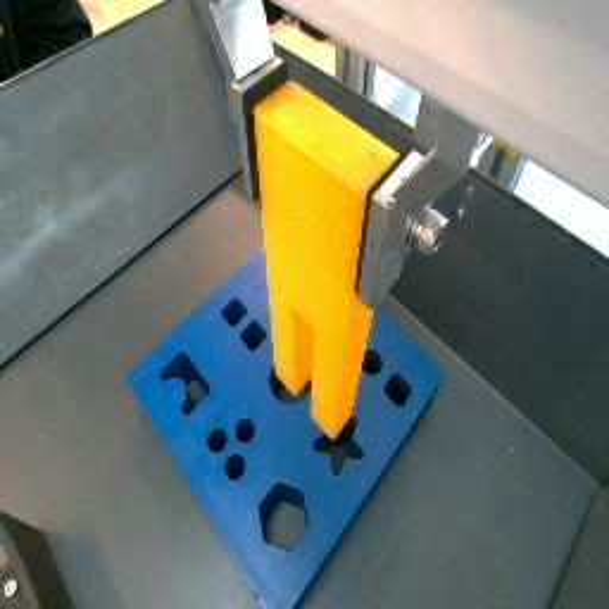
Q1. Give the pixel coordinates of any block.
A1. [310, 286]

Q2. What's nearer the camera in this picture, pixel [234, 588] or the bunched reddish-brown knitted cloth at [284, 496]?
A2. Not in view.

